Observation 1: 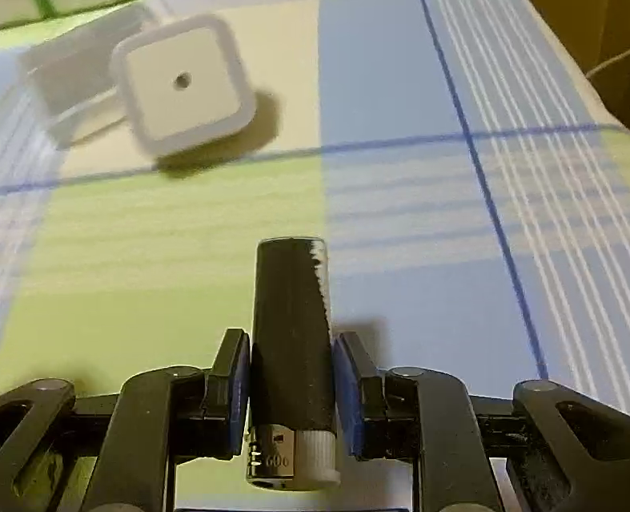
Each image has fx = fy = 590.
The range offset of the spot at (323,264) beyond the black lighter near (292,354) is 26 millimeters.
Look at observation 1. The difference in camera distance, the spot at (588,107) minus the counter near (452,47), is -48 millimeters.
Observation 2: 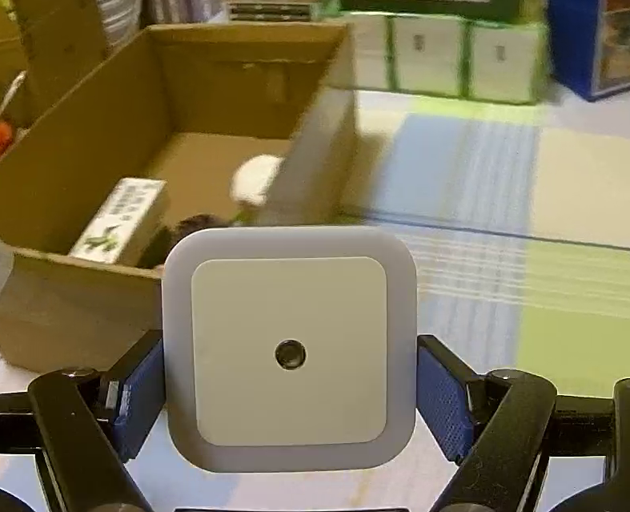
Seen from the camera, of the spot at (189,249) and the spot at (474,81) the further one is the spot at (474,81).
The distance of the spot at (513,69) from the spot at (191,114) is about 354 millimeters.
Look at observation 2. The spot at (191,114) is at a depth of 626 millimeters.
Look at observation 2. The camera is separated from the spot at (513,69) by 605 millimeters.
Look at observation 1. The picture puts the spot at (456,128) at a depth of 305 millimeters.
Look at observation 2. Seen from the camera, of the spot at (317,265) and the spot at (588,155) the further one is the spot at (588,155).
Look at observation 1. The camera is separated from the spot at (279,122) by 323 millimeters.
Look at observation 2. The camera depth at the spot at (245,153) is 604 millimeters.
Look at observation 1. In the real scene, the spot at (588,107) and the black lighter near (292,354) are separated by 251 millimeters, point to point.
